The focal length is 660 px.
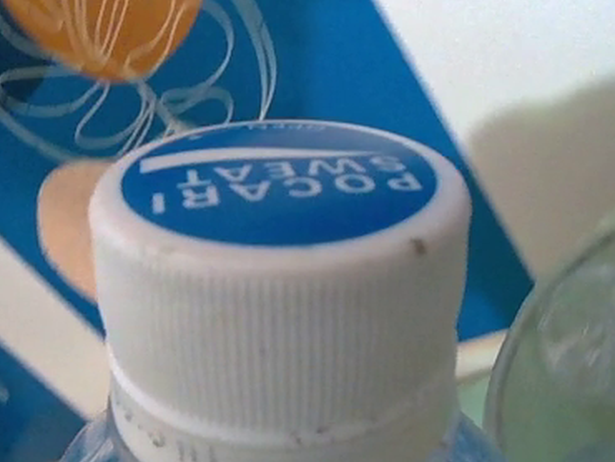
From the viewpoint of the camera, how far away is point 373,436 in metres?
0.060

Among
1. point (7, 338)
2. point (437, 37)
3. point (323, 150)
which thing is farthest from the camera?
point (7, 338)

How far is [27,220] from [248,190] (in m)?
0.580

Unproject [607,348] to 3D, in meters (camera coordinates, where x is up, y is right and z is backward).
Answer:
(-0.059, 0.149, -0.326)

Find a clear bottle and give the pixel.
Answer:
[283,389]

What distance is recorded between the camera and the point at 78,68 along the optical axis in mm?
490

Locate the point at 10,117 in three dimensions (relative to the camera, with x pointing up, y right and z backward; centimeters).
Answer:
(9.2, -24.1, -52.7)

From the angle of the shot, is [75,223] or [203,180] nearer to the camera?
[203,180]

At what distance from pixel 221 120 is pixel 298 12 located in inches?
3.92

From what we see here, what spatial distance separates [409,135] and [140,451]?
1.392 feet

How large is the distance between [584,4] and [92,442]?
0.405 metres

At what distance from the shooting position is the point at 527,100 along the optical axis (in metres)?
0.437

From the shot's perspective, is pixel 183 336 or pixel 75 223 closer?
pixel 183 336

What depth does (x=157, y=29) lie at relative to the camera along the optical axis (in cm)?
46.0

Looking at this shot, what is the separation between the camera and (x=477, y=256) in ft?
1.693

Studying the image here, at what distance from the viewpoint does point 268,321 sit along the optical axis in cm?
5.4

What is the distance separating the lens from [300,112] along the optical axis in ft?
1.558

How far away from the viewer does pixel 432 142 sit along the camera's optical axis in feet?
1.534
